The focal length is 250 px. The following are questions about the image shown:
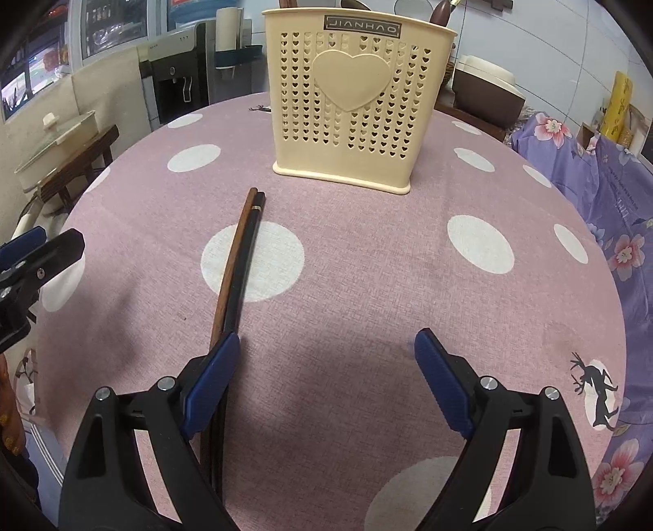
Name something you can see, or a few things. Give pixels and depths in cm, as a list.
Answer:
- pink polka-dot tablecloth (366, 286): 15.3 cm
- cream utensil holder (352, 103): 16.3 cm

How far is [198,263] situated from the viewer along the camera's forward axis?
155mm

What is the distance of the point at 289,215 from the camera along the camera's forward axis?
0.190m

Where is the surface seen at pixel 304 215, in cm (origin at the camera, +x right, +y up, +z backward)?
(-1.8, 3.8, -19.2)

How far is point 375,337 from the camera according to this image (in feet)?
0.431

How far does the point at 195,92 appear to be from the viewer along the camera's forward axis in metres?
0.641

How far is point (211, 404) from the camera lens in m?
0.075

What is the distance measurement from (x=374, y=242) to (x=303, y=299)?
6.8 centimetres

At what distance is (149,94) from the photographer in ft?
2.166

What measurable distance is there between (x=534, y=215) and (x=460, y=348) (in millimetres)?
243

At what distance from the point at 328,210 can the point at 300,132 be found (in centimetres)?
7.4

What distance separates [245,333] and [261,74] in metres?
1.050

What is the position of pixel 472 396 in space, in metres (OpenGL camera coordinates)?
(0.049, -0.044, -0.065)

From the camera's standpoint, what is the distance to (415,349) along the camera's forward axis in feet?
0.371

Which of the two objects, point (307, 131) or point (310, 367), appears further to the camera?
point (307, 131)

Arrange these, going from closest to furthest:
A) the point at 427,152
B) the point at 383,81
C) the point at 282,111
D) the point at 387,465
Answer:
the point at 387,465
the point at 383,81
the point at 282,111
the point at 427,152

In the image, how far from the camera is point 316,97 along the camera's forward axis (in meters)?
0.165

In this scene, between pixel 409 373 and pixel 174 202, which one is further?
pixel 174 202
